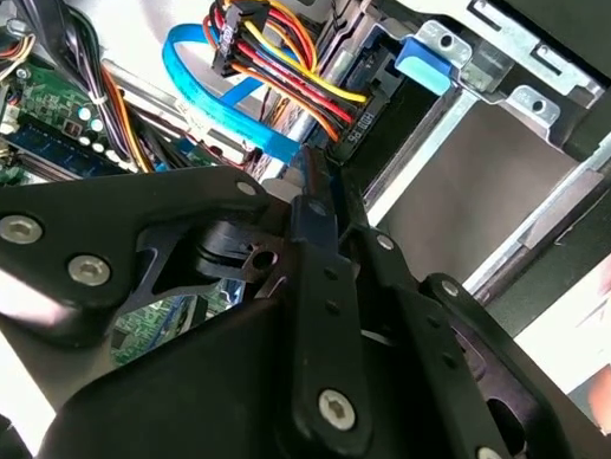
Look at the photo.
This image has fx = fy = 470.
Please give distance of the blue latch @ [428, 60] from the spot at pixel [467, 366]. Best guess: 85 mm.
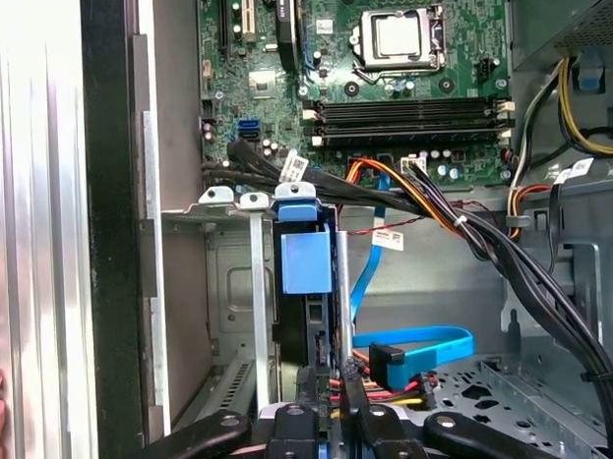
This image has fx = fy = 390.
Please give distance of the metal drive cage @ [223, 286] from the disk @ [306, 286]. Best guess: 170 mm.
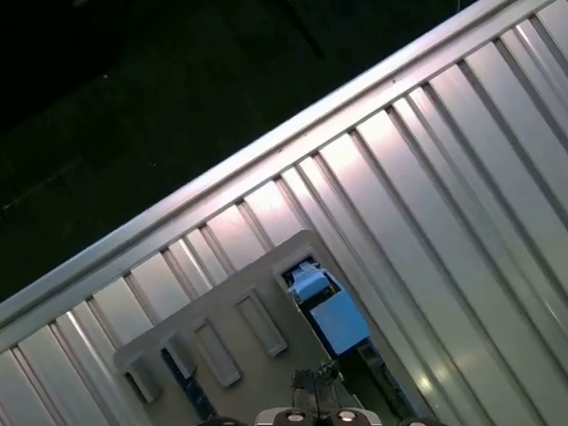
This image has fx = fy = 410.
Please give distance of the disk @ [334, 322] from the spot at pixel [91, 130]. Best guess: 1170 mm.
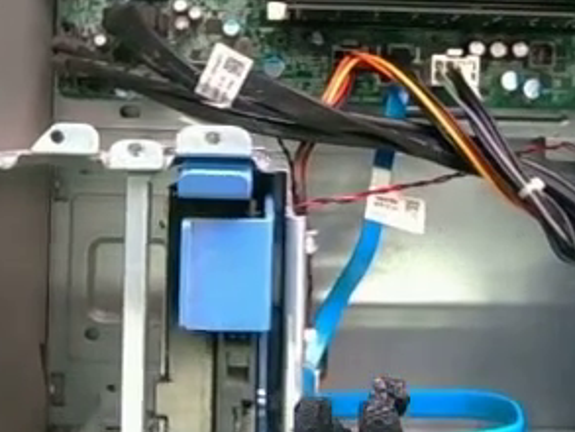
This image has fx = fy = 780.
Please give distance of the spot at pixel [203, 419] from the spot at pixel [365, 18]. Best guess: 173 mm.
